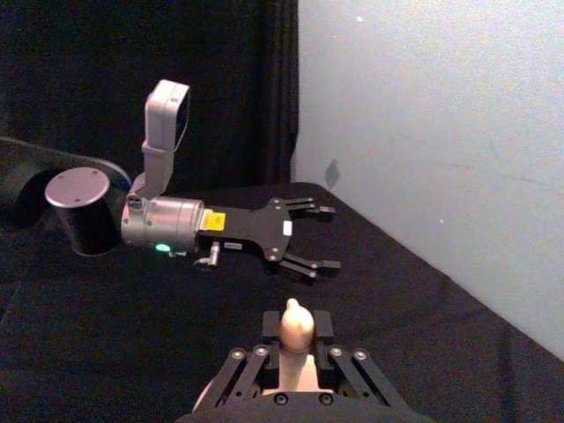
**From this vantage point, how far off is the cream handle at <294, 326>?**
about 15 cm

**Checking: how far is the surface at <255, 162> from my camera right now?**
about 102 cm

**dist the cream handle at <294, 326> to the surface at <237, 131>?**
about 87 cm

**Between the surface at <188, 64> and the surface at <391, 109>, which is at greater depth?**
the surface at <188, 64>

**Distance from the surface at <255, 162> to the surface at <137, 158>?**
about 32 cm

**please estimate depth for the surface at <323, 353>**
about 14 cm

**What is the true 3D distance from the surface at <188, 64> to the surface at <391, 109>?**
about 52 cm

